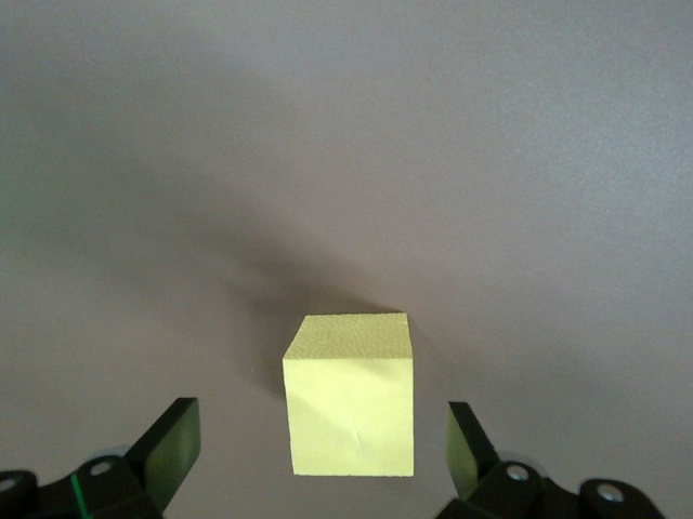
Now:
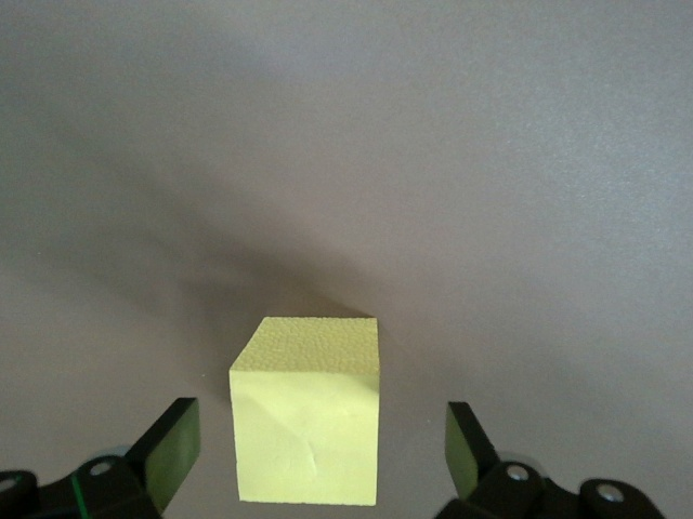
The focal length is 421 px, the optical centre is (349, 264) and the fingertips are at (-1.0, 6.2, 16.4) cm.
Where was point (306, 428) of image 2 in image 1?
[350, 407]
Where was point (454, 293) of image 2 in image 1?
[475, 287]
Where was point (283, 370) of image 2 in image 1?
[328, 357]
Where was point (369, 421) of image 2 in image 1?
[405, 399]
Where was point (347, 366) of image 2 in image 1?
[383, 352]
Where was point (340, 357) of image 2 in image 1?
[377, 345]
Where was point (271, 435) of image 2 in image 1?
[320, 415]
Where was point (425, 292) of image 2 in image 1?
[448, 288]
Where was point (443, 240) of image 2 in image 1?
[463, 240]
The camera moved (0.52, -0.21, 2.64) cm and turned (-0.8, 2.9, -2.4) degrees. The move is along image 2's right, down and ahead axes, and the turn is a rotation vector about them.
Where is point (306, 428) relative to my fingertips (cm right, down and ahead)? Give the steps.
Same point in image 1: (350, 407)
Lens distortion: small
Corrected for the turn = (350, 407) rotated by (0.8, -2.9, 2.4) degrees = (323, 400)
Disparity in y = 400 − 428 = -28 px
Pixels from centre = 400 − 264 = 136 px
Depth = (focal length × move down − pixels from centre × move ahead) ÷ disparity = (421 × (-0.21) − 136 × 2.64) ÷ (-28) = (-88.41 − 359.04) ÷ (-28) = -447.45 ÷ (-28) = 16.0 cm
Right of the camera = (x − centre x) × depth ÷ focal length = (306 − 349) × 16.0 ÷ 421 = -1.6 cm
Down from the camera = (y − centre y) × depth ÷ focal length = (428 − 264) × 16.0 ÷ 421 = 6.2 cm
Offset = (right, down, depth) − fingertips = (-1.6, 6.2, 16.0) − (-1.0, 6.2, 16.4) = (-0.6, 0.0, -0.4) cm
Between the fingers? yes
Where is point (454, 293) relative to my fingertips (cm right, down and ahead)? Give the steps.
Same point in image 1: (475, 287)
Lens distortion: small
Corrected for the turn = (475, 287) rotated by (0.8, -2.9, 2.4) degrees = (451, 286)
Disparity in y = 286 − 293 = -7 px, too small to triangulate
Depth by eye ≈ 21.1 cm
Right of the camera = (x − centre x) × depth ÷ focal length = (454 − 349) × 21.1 ÷ 421 = 5.3 cm
Down from the camera = (y − centre y) × depth ÷ focal length = (293 − 264) × 21.1 ÷ 421 = 1.5 cm
Offset = (right, down, depth) − fingertips = (5.3, 1.5, 21.1) − (-1.0, 6.2, 16.4) = (6.3, -4.7, 4.7) cm
Between the fingers? no
